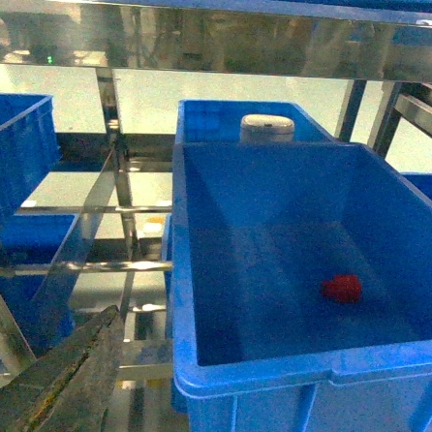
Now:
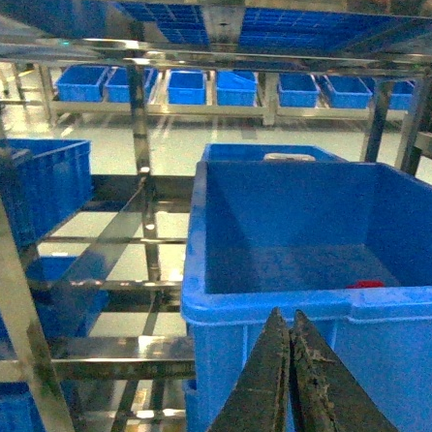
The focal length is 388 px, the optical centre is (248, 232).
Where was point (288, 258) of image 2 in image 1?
[265, 241]
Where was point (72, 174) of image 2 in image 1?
[36, 139]
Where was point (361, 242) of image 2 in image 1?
[336, 220]
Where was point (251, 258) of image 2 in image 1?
[229, 241]
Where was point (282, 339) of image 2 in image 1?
on the gripper
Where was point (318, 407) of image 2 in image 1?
on the gripper
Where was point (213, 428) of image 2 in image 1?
on the gripper
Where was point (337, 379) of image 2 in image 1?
on the gripper
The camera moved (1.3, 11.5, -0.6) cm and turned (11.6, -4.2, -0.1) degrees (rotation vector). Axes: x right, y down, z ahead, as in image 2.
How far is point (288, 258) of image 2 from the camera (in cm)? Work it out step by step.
In image 1: (265, 241)
Lens distortion: small
Corrected for the turn = (265, 241) rotated by (-11.6, 4.2, 0.1) degrees = (294, 321)
Disparity in y = 321 − 258 = 63 px
Pixels from centre = 321 − 232 = 89 px
Depth = (focal length × move down − pixels from centre × move ahead) / disparity = (388 × 11.5 − 89 × (-0.6)) / 63 = (4462 − (-53.4)) / 63 = 4515.4 / 63 = 71.7 cm
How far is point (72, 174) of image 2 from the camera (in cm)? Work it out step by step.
In image 1: (36, 139)
Lens distortion: small
Corrected for the turn = (36, 139) rotated by (-11.6, 4.2, 0.1) degrees = (77, 221)
Disparity in y = 221 − 174 = 47 px
Pixels from centre = 221 − 232 = -11 px
Depth = (focal length × move down − pixels from centre × move ahead) / disparity = (388 × 11.5 − (-11) × (-0.6)) / 47 = (4462 − 6.6) / 47 = 4455.4 / 47 = 94.8 cm
